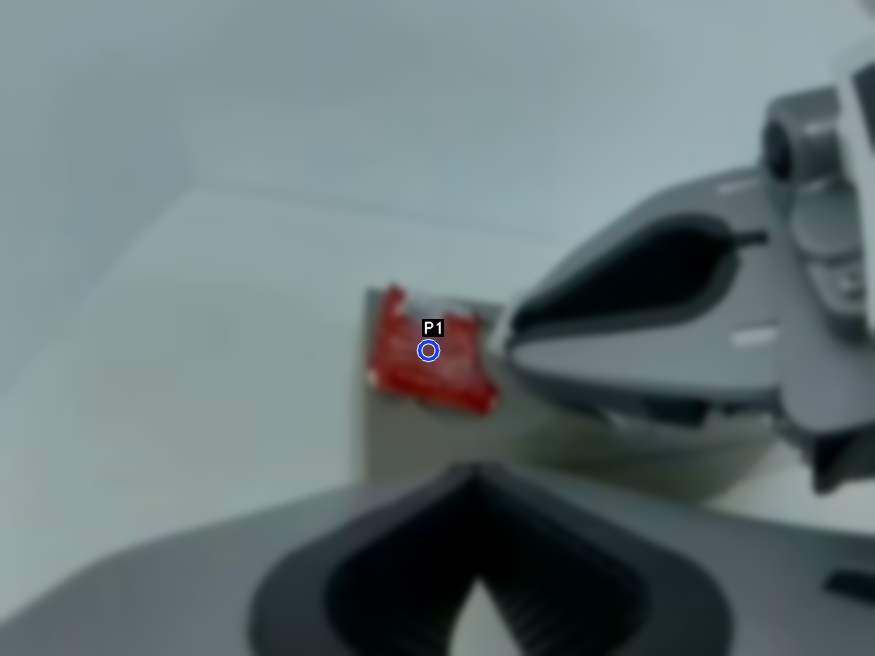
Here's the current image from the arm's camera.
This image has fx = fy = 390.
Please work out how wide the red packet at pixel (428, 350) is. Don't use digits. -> Five centimetres
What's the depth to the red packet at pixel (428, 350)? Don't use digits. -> Eighteen centimetres
